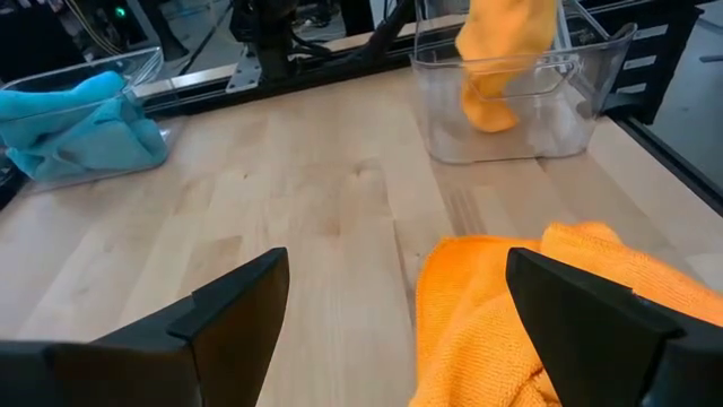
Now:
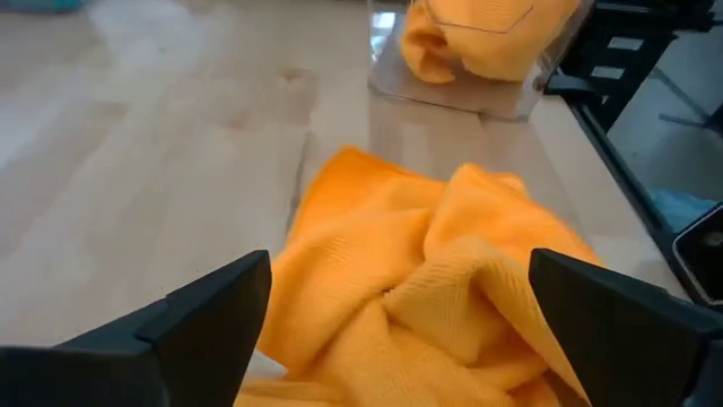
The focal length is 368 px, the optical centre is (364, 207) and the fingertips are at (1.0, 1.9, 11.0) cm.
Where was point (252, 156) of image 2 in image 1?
[356, 258]
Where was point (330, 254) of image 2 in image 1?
[475, 351]
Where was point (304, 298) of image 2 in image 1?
[467, 395]
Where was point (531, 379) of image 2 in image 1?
out of view
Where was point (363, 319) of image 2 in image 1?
[524, 402]
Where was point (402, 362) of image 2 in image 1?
out of view
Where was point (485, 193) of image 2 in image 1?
[579, 251]
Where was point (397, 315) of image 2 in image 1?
[549, 394]
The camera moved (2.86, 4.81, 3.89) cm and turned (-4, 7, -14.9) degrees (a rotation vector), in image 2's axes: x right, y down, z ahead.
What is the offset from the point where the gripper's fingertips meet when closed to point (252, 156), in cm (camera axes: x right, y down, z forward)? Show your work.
In image 1: (356, 258)
Lens distortion: small
With the camera's turn undone = (356, 258) rotated by (4, -7, 14.9) degrees = (302, 223)
Disparity in y = 223 - 156 = 67 px
Pixels from centre = 223 - 207 = 16 px
Depth = (focal length * move down - pixels from centre * move ahead) / disparity = (368 * 4.81 - 16 * 3.89) / 67 = (1770.08 - 62.24) / 67 = 1707.84 / 67 = 25.5 cm
Right of the camera = (x - centre x) * depth / focal length = (252 - 364) * 25.5 / 368 = -7.8 cm
Down from the camera = (y - centre y) * depth / focal length = (156 - 207) * 25.5 / 368 = -3.5 cm
From the fingertips = (right, down, depth) - fingertips = (-7.8, -3.5, 25.5) - (1.0, 1.9, 11.0) = (-8.8, -5.4, 14.5) cm
Would the fingertips close on that exact spot? no
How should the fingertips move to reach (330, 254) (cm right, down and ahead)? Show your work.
In image 1: (475, 351)
Lens distortion: small
With the camera's turn undone = (475, 351) rotated by (4, -7, 14.9) degrees = (391, 336)
Disparity in y = 336 - 254 = 82 px
Pixels from centre = 336 - 207 = 129 px
Depth = (focal length * move down - pixels from centre * move ahead) / disparity = (368 * 4.81 - 129 * 3.89) / 82 = (1770.08 - 501.81) / 82 = 1268.27 / 82 = 15.5 cm
Right of the camera = (x - centre x) * depth / focal length = (330 - 364) * 15.5 / 368 = -1.4 cm
Down from the camera = (y - centre y) * depth / focal length = (254 - 207) * 15.5 / 368 = 2.0 cm
From the fingertips = (right, down, depth) - fingertips = (-1.4, 2.0, 15.5) - (1.0, 1.9, 11.0) = (-2.4, 0.1, 4.5) cm
Would the fingertips close on that exact spot? no
